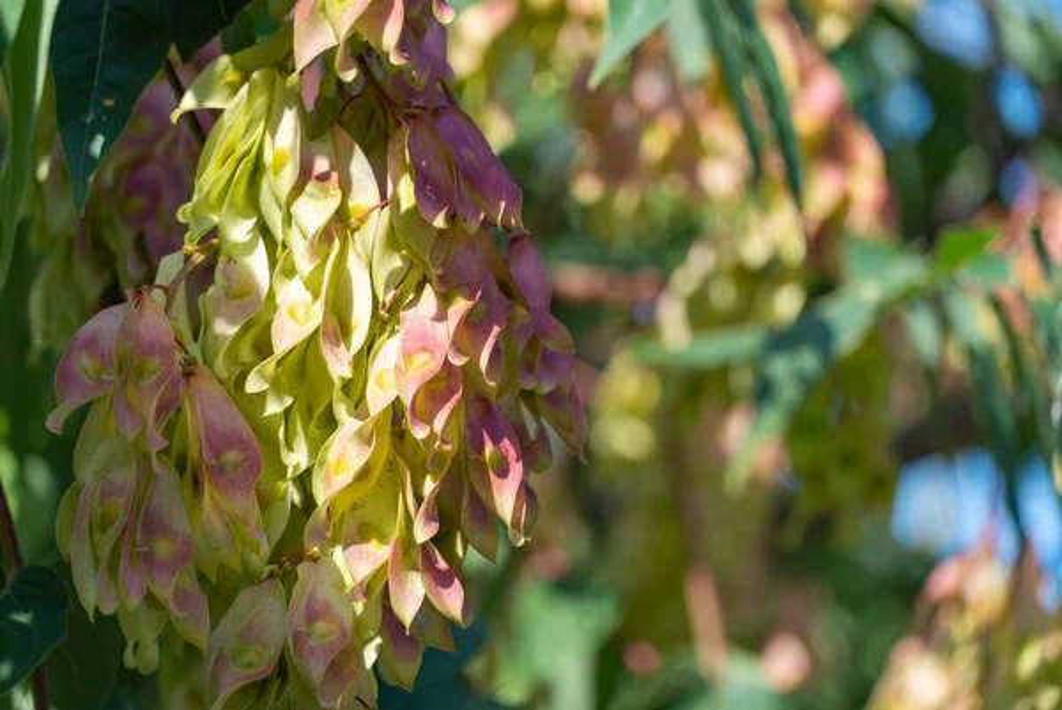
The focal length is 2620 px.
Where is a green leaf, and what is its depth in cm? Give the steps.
Position in the image: (813, 356)
Edge pixels: (728, 487), (903, 270)
Apparent size = sqrt((903 - 728)^2 + (487 - 270)^2) = 279 px
True size: about 9.7 cm
Distance from the camera = focal length * true size / apparent size = 2620 * 9.7 / 279 = 91.1 cm
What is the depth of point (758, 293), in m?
1.064
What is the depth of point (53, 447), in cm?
72.4
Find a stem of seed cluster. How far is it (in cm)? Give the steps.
Position in the image: (179, 96)
Edge pixels: (167, 59), (202, 146)
Apparent size = sqrt((202 - 167)^2 + (146 - 59)^2) = 94 px
True size: about 2.3 cm
Distance from the camera = focal length * true size / apparent size = 2620 * 2.3 / 94 = 64.1 cm
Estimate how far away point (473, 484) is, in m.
0.561
